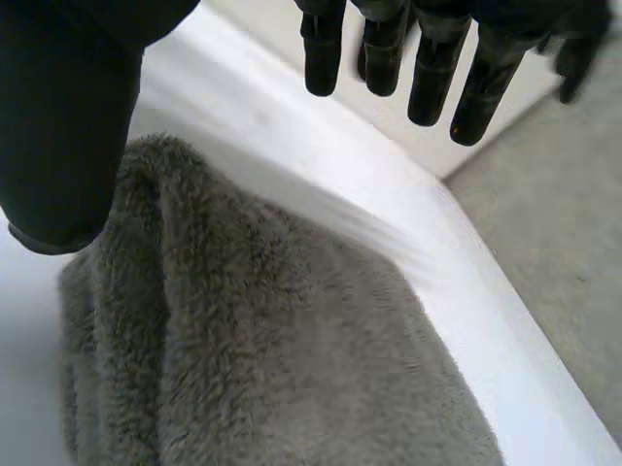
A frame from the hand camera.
Q: What distance is point (x=149, y=98) from the camera at?
A: 297 mm, roughly.
Q: How far does point (x=214, y=146) lie from the point of view of this shot?
A: It's roughly 316 mm from the lens.
Q: how far away is point (x=263, y=193) from the camera in this shot
A: 317 mm from the camera.
